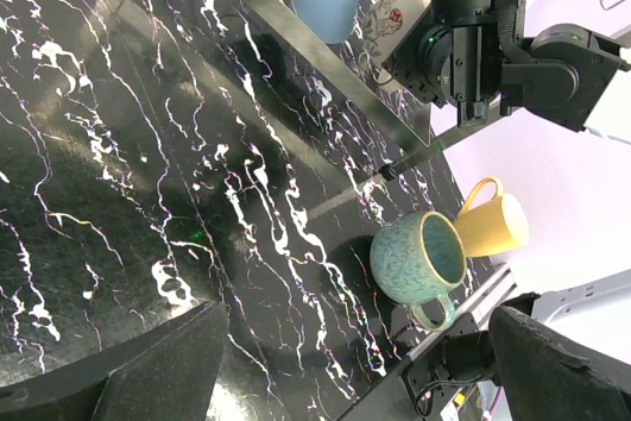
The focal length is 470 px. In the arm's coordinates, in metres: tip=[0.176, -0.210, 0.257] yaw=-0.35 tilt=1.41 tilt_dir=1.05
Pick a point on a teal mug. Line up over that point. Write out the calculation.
Teal mug: pixel (420, 256)
Spot straight below the gripper: (87, 400)
Gap right in the image: about 0.266 m
Gap up in the image: about 0.178 m
Image right, in the arm's axes = (cos(yaw), sin(yaw)) = (cos(-0.35), sin(-0.35)) = (0.939, -0.343)
Image up, in the arm's axes = (-sin(yaw), cos(yaw)) = (0.343, 0.939)
Move = gap right * image right + gap up * image up = 0.266 * (0.939, -0.343) + 0.178 * (0.343, 0.939) = (0.311, 0.076) m
Goal = tip + move = (0.176, -0.210) + (0.311, 0.076) = (0.487, -0.134) m
Length of the move = sqrt(0.311^2 + 0.076^2) = 0.320 m
Lined up before the move (within 0.02 m)? 0.320 >= 0.02, so no
